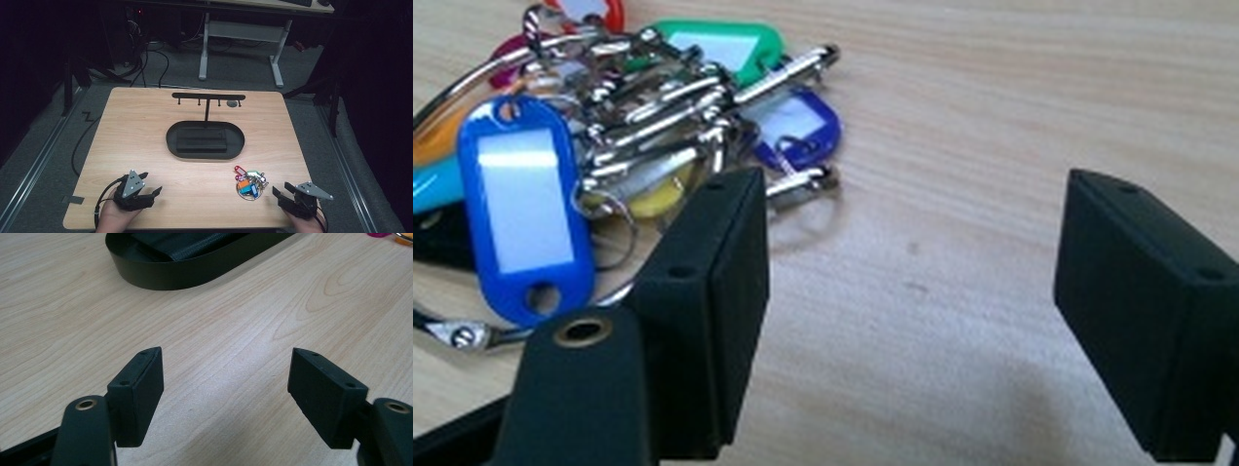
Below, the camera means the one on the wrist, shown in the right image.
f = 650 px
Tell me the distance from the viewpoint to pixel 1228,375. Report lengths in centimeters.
7.1 centimeters

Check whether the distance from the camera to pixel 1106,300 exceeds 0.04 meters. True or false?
true

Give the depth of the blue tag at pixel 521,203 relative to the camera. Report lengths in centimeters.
13.3 centimeters

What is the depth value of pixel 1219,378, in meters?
0.071 meters

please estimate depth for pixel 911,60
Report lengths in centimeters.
16.8 centimeters

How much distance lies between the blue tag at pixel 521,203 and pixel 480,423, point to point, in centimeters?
7.5 centimeters

